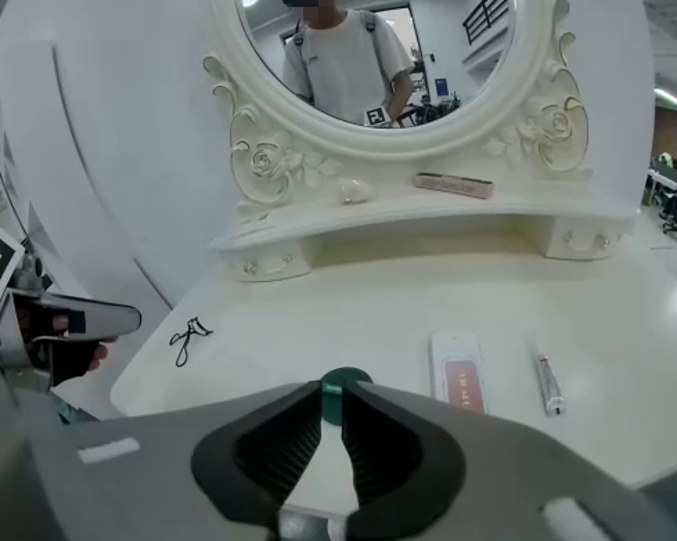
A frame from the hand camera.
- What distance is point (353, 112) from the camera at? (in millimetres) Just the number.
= 308
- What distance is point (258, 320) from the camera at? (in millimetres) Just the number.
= 287
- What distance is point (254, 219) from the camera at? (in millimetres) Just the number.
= 363
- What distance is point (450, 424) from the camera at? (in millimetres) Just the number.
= 59
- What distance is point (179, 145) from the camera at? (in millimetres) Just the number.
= 385
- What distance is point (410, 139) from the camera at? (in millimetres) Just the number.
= 281
